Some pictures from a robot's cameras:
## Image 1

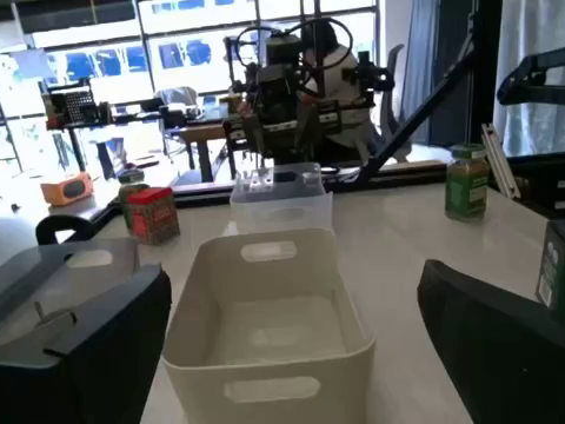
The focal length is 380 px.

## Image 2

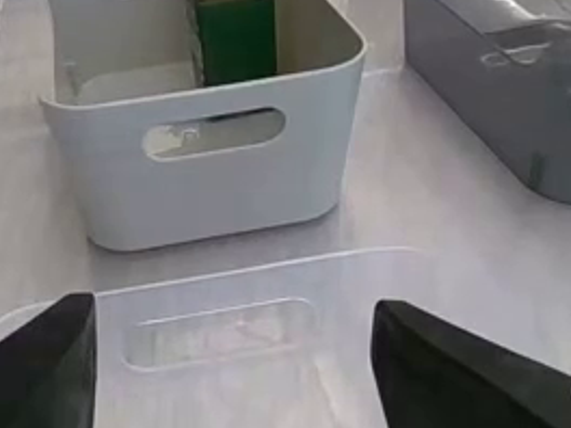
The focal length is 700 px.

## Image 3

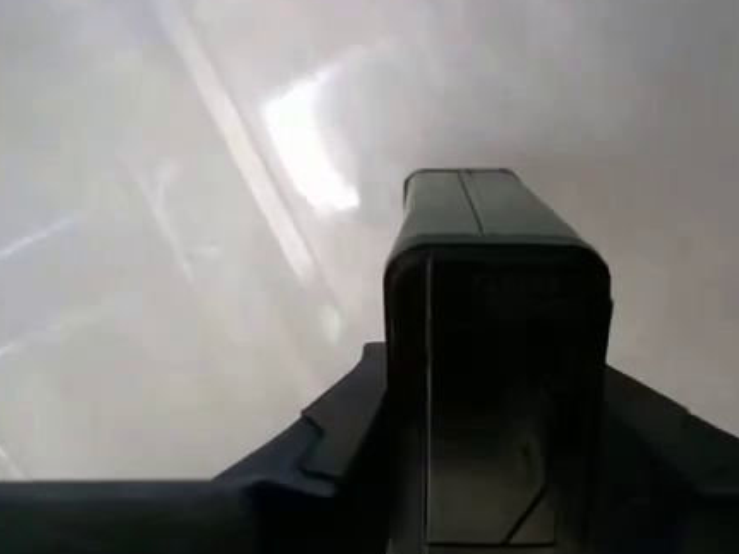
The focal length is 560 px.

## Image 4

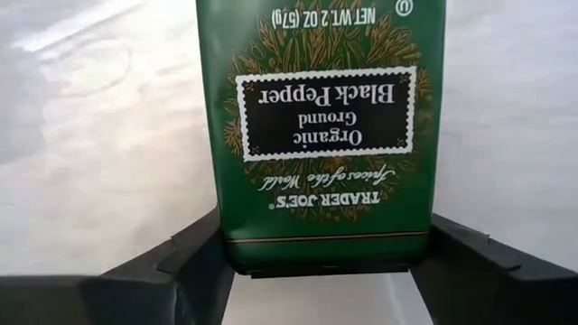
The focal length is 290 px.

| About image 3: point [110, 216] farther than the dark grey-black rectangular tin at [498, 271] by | 0.16 m |
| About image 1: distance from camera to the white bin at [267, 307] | 0.39 m |
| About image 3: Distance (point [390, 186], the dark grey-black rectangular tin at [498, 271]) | 0.14 m |
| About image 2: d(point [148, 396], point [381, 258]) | 0.12 m |
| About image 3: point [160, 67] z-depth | 0.21 m |
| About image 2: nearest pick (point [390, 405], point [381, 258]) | point [390, 405] |
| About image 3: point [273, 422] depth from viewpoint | 0.24 m |
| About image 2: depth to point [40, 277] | 0.31 m |
